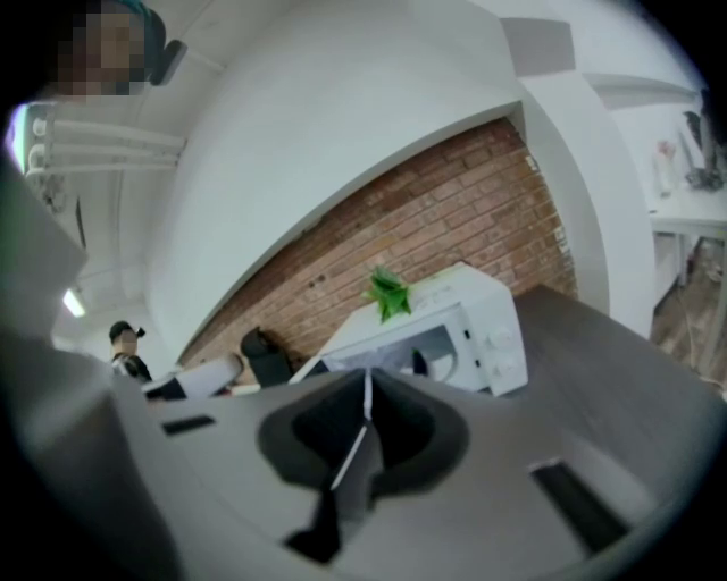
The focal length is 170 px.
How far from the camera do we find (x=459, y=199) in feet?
1.81

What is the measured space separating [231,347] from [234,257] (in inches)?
38.12

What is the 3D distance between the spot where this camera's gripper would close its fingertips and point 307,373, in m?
0.29

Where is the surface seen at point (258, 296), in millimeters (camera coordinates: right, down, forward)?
(-659, 59, 942)

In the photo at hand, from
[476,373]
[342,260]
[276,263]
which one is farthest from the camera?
[276,263]

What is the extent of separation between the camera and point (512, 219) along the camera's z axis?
19.93 inches

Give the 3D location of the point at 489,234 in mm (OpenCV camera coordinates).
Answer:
(460, -199, 548)

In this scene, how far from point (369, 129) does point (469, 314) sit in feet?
2.07

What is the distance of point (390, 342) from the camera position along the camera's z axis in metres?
0.34

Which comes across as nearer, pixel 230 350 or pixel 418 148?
pixel 418 148

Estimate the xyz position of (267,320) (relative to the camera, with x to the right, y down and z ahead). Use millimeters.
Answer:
(-619, 209, 973)

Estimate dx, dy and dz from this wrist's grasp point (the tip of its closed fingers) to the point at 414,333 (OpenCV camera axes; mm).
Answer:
(100, 37, 217)

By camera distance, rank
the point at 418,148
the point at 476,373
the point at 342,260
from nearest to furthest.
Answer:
the point at 476,373
the point at 418,148
the point at 342,260

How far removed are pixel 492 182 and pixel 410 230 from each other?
0.38 m

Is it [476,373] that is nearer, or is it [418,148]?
[476,373]

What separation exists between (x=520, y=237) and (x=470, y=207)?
234mm

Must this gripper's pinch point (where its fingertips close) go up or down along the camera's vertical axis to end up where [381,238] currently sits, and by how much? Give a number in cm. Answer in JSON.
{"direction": "up", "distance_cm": 24.7}

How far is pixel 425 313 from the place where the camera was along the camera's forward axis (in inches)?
12.26

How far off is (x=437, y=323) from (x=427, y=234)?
42.4 cm

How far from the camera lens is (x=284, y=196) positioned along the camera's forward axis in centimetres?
59.8

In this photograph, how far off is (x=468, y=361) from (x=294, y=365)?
1.04 metres

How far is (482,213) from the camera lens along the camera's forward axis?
0.54 metres

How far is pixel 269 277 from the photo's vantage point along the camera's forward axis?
0.88 meters

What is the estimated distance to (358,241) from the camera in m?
0.69

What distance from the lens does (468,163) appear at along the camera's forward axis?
1.657 feet

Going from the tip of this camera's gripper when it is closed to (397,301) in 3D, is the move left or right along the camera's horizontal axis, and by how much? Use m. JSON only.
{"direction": "right", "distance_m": 0.071}
